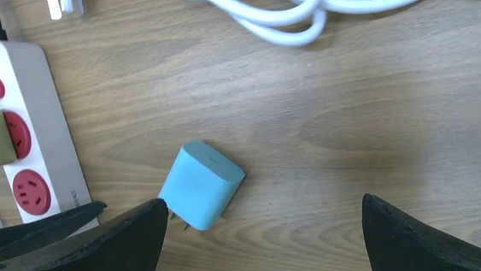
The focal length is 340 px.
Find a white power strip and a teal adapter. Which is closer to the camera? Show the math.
White power strip: pixel (46, 181), depth ≈ 24.9 cm
Teal adapter: pixel (203, 179), depth ≈ 20.9 cm
Depths: 20.9 < 24.9
Answer: teal adapter
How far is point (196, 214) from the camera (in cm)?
21.7
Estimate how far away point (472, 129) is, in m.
0.182
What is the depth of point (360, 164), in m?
0.205
